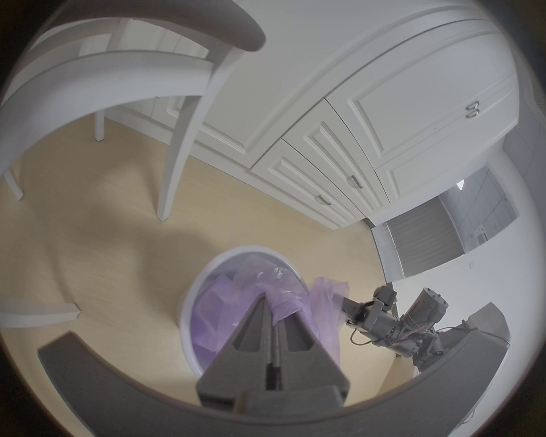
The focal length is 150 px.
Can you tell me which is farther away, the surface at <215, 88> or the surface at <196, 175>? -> The surface at <196, 175>.
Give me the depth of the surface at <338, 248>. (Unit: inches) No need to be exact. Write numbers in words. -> Forty inches.
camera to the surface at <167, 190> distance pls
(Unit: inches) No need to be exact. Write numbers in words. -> Ten inches.
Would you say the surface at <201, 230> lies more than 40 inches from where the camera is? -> No.
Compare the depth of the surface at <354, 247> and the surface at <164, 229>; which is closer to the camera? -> The surface at <164, 229>.
